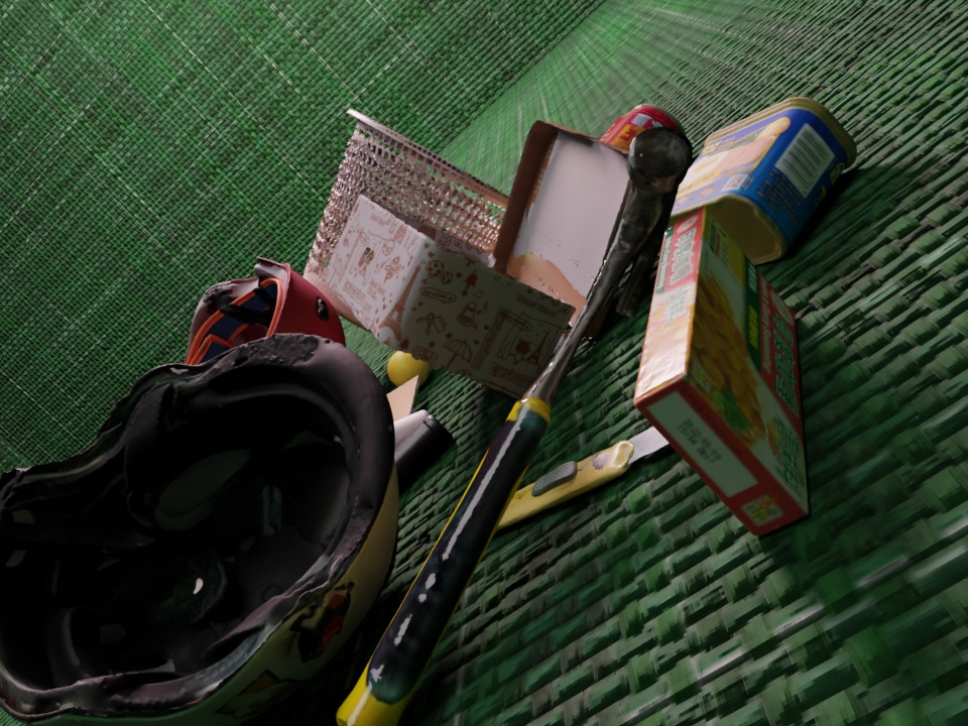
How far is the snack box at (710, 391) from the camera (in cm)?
40.5
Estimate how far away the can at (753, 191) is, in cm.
56.6
